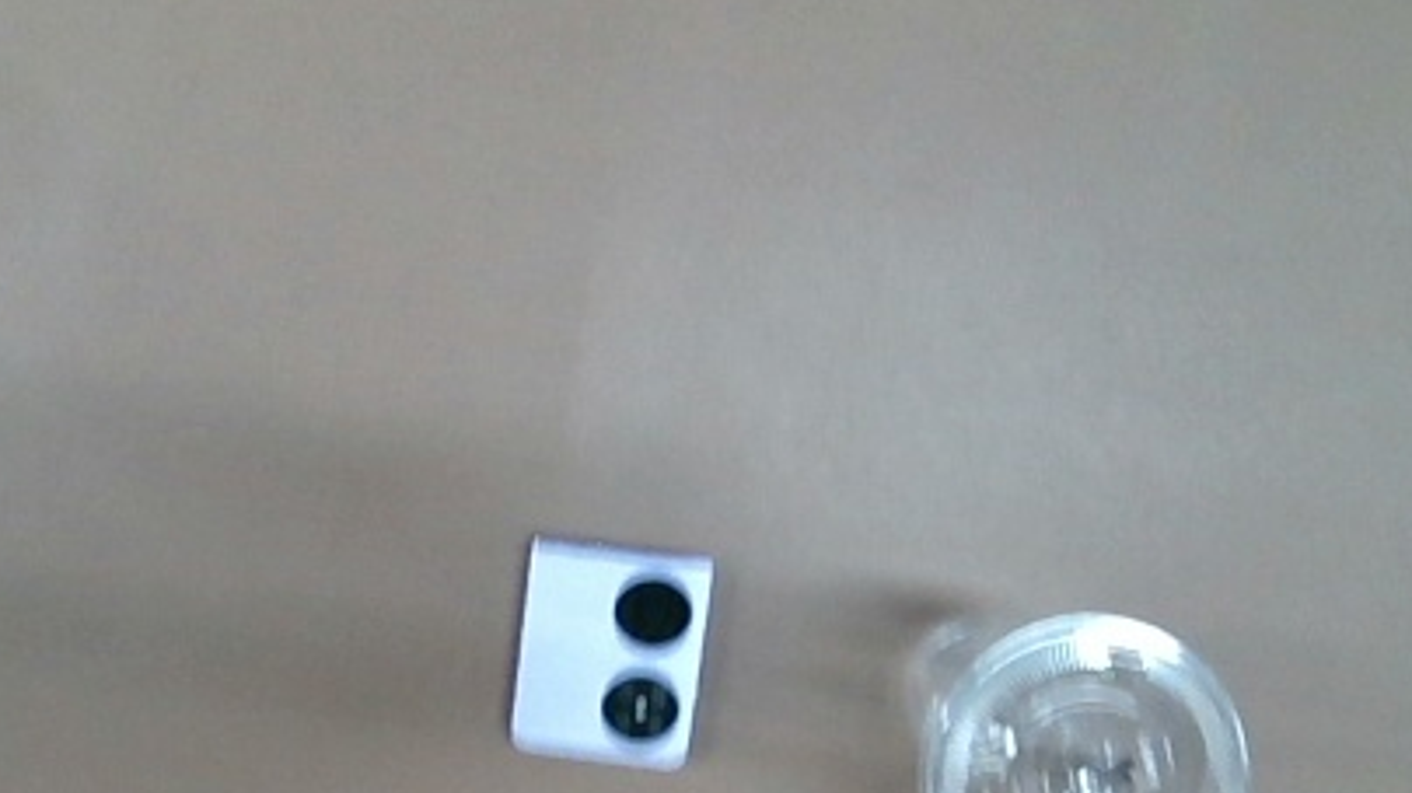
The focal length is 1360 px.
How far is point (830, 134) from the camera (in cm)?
53.2
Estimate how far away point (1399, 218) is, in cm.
52.3
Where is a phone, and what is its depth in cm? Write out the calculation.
Location: (609, 658)
Endpoints: (597, 759), (623, 548)
Span in pixels = √((623 − 597)² + (759 − 548)²) = 213 px
Actual span ≈ 9.0 cm
Depth = focal length × actual span ÷ span in pixels = 1360 × 9.0 ÷ 213 = 57.5 cm
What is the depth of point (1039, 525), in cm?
54.7
